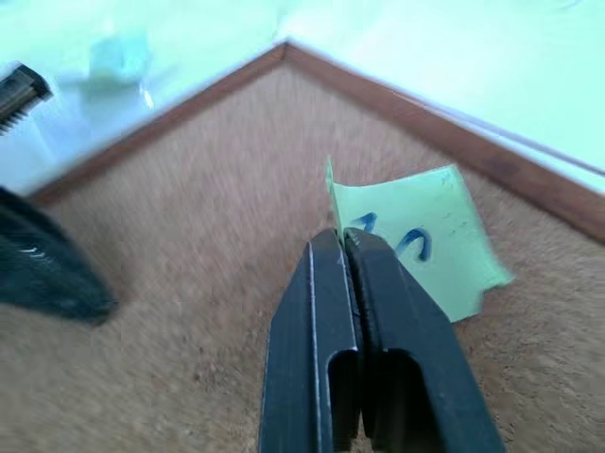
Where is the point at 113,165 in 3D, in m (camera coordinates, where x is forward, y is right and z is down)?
(0.203, -0.102, -0.033)

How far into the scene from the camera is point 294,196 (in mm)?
164

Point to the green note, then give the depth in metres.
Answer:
(430, 235), 0.137 metres

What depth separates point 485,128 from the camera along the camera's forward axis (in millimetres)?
173

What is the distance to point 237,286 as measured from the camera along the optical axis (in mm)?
141

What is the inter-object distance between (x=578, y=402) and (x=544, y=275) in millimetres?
39

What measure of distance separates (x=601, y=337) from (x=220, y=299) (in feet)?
0.40

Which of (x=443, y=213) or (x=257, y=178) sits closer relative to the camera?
(x=443, y=213)

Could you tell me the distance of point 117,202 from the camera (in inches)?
7.27

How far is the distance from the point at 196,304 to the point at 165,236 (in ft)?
0.13

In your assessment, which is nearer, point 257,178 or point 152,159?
point 257,178

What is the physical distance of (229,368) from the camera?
122 mm

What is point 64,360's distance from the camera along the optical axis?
0.439ft

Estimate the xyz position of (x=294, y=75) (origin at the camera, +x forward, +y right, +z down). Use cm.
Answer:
(22.6, -0.2, -9.2)

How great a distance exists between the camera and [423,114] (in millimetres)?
176

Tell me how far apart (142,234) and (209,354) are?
0.232ft

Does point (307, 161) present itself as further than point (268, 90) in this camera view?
No

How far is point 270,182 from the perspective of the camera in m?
0.17
